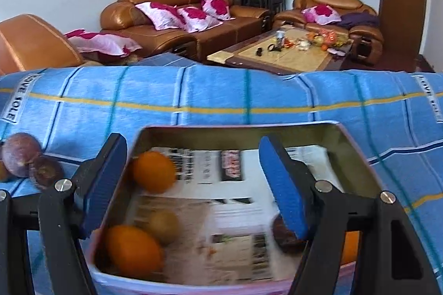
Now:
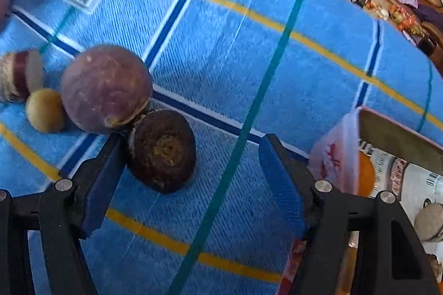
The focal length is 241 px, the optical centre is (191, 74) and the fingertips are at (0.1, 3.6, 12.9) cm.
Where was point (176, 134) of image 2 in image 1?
[49, 164]
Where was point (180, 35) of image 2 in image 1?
[60, 125]
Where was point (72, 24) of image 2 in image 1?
[8, 132]
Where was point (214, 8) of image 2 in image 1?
[74, 105]
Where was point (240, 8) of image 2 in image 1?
[87, 101]
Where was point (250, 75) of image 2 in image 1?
[97, 135]
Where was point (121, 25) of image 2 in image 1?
[32, 127]
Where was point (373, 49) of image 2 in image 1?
[178, 89]
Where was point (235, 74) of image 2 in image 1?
[89, 136]
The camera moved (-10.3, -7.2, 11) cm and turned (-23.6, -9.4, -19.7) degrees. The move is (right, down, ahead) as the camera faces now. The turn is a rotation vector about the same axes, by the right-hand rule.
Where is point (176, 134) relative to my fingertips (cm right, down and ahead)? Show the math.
Same point in image 1: (49, 164)
Lens distortion: too large to triangulate
Depth ~ 11.4 cm
Right of the camera = (x - centre x) * depth / focal length = (176 - 191) * 11.4 / 241 = -0.7 cm
Down from the camera = (y - centre y) * depth / focal length = (134 - 74) * 11.4 / 241 = 2.8 cm
From the fingertips = (right, down, depth) - fingertips = (-0.7, 2.8, 11.4) - (0.1, 3.6, 12.9) = (-0.8, -0.8, -1.5) cm
Would the fingertips close on that exact spot? maybe
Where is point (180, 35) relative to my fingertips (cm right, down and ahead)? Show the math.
Same point in image 1: (60, 125)
Lens distortion: too large to triangulate
Depth ~ 16.7 cm
Right of the camera = (x - centre x) * depth / focal length = (180 - 191) * 16.7 / 241 = -0.8 cm
Down from the camera = (y - centre y) * depth / focal length = (35 - 74) * 16.7 / 241 = -2.7 cm
From the fingertips = (right, down, depth) - fingertips = (-0.8, -2.7, 16.7) - (0.1, 3.6, 12.9) = (-0.9, -6.3, 3.8) cm
Would the fingertips close on that exact spot? no
